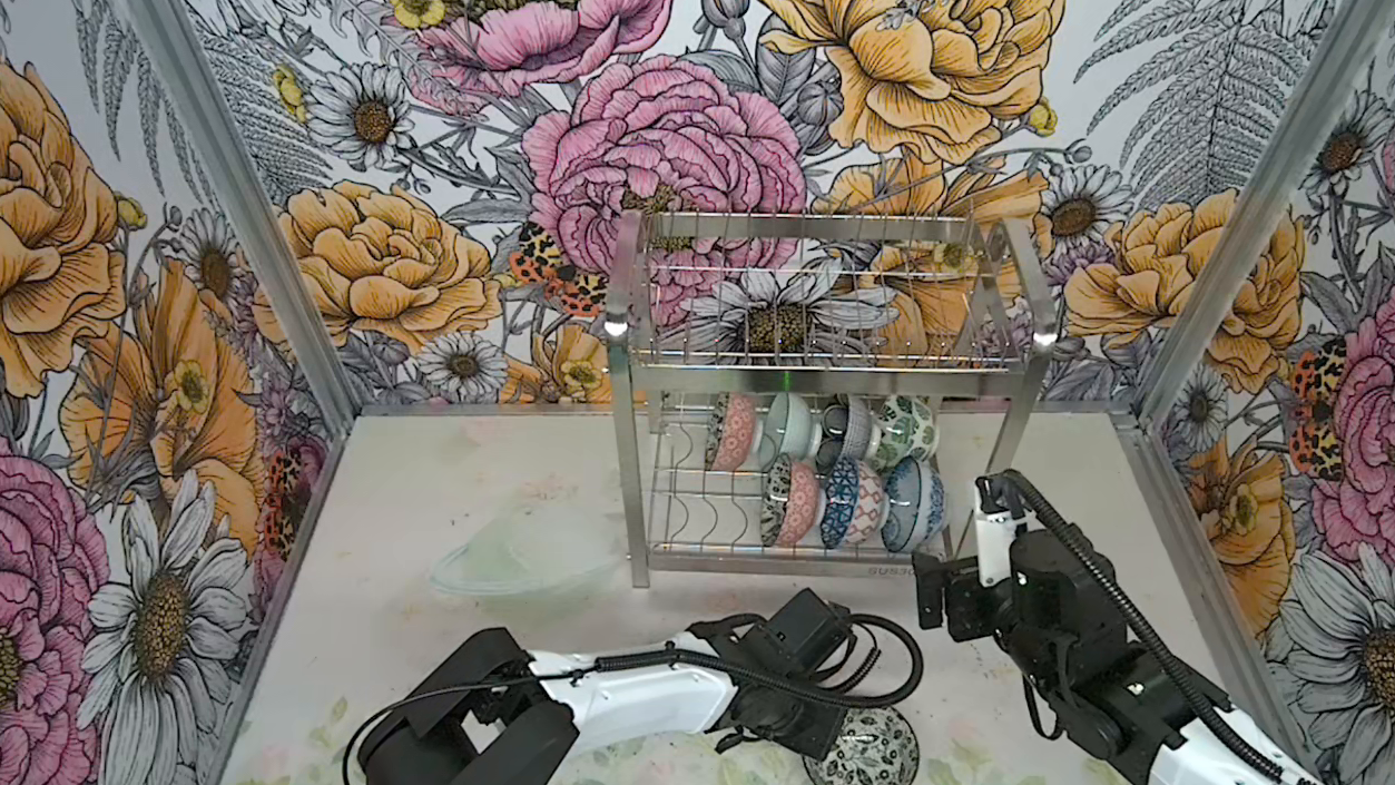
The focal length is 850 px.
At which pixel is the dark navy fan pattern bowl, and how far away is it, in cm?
(846, 427), 104.8 cm
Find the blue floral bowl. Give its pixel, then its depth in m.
(916, 502), 0.973 m
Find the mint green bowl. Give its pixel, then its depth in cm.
(788, 428), 104.7 cm
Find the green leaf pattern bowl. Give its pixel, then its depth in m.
(901, 428), 1.137 m
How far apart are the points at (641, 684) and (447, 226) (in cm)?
70.5
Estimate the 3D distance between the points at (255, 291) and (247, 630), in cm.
41.2
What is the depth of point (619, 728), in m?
0.568
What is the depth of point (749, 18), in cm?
86.6
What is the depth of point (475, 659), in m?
0.513
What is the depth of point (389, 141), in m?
0.951
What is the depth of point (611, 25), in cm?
86.9
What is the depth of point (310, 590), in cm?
103.7
